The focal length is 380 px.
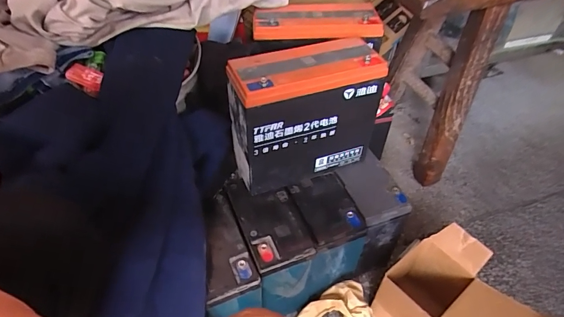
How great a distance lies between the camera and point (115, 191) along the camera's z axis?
395 millimetres

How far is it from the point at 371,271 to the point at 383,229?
0.414ft

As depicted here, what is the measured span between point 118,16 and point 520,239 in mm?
743

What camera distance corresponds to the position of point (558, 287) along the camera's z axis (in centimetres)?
61.9

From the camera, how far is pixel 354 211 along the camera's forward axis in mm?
504

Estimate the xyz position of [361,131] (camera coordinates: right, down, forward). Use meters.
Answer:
(0.109, -0.037, 0.514)

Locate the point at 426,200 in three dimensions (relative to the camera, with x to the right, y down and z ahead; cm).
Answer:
(28.4, 8.3, 73.9)

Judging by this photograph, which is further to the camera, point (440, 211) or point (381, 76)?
point (440, 211)

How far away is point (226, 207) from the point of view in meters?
0.502

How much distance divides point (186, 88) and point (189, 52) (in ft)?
0.173

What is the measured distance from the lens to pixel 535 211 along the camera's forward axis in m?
0.726

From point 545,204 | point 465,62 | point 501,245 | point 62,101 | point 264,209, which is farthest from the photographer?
point 545,204

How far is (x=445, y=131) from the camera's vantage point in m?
0.667

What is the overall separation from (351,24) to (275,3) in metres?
0.117

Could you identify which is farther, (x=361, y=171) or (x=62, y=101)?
(x=361, y=171)

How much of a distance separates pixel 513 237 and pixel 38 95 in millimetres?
774

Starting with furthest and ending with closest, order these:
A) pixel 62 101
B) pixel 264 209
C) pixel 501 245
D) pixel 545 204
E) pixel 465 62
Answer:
pixel 545 204 > pixel 501 245 > pixel 465 62 > pixel 264 209 > pixel 62 101

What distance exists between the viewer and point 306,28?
510 millimetres

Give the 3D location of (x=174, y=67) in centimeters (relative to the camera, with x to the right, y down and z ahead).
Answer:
(-13.5, -11.5, 47.4)

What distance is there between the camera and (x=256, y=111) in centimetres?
42.0

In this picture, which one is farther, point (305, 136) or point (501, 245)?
point (501, 245)

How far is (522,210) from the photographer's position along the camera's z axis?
726mm

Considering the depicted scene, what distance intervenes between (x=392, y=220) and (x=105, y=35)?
17.49 inches
